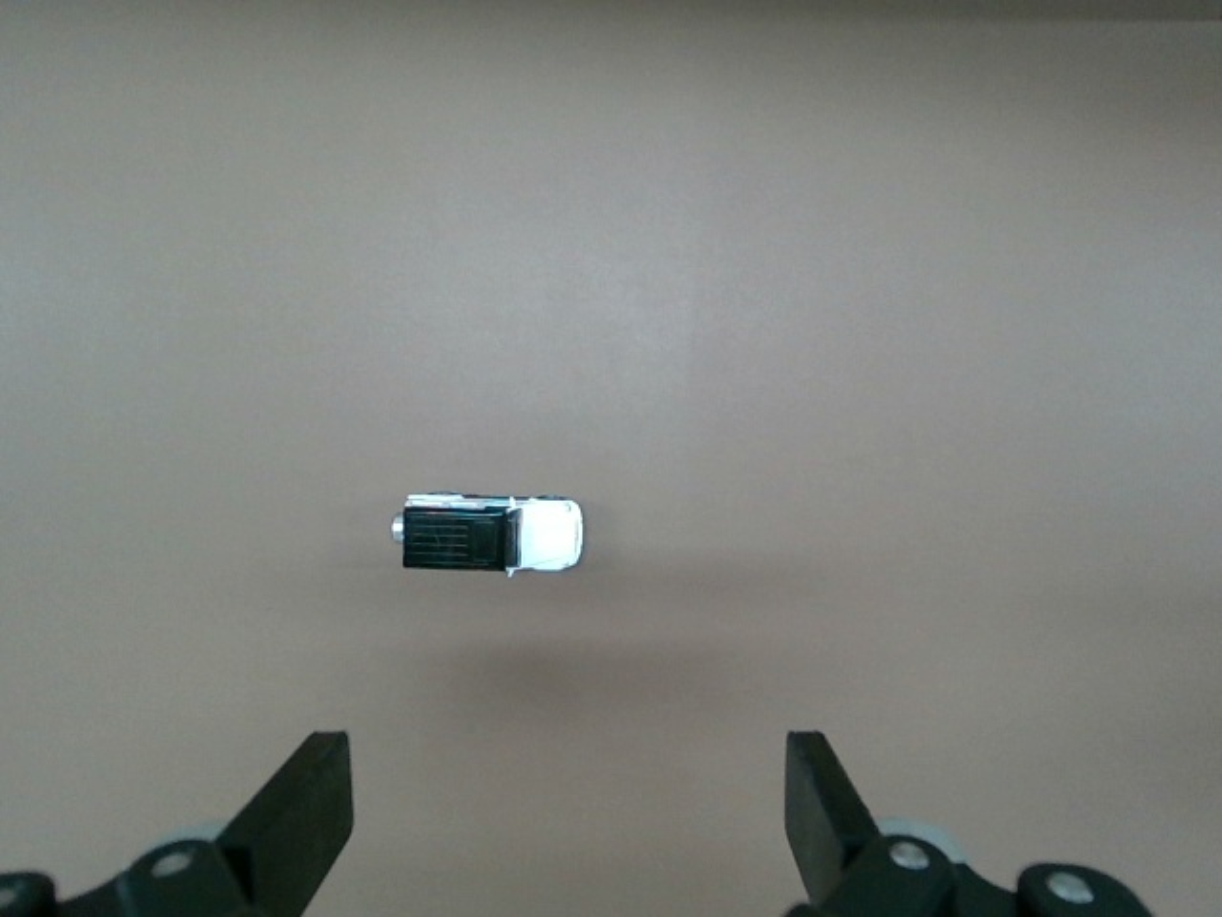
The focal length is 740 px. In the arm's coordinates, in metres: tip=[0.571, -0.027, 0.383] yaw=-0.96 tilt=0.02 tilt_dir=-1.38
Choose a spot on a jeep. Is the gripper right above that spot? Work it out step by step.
Jeep: at (489, 535)
Going straight down, the gripper lands at: (592, 499)
Error right in the picture: about -0.070 m
Error up in the picture: about -0.016 m
Picture right, in the arm's axes = (cos(yaw), sin(yaw)) = (cos(-0.96), sin(-0.96)) = (0.574, -0.819)
Picture up, in the arm's axes = (-sin(yaw), cos(yaw)) = (0.819, 0.574)
Move = error right * picture right + error up * picture up = -0.070 * (0.574, -0.819) + (-0.016) * (0.819, 0.574) = (-0.053, 0.048) m
Goal = tip + move = (0.571, -0.027) + (-0.053, 0.048) = (0.518, 0.021) m
Distance to move = sqrt((-0.053)^2 + 0.048^2) = 0.072 m
Lined up (within 0.02 m)? 0.072 >= 0.02, so no
